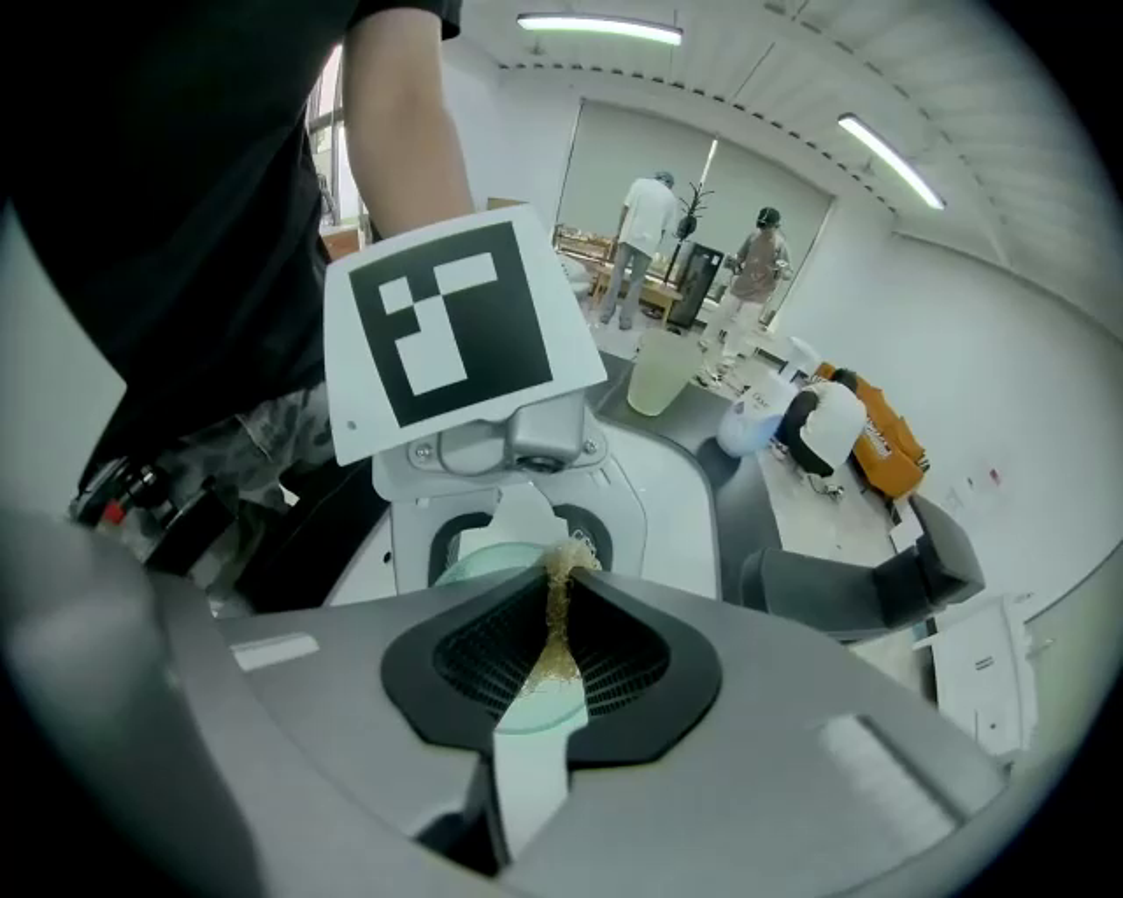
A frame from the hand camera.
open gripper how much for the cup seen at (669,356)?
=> To grasp the cup seen at (669,356), the gripper must open about 7.1 cm.
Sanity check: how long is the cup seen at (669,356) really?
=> In the real world, the longest dimension of the cup seen at (669,356) is about 10.7 cm.
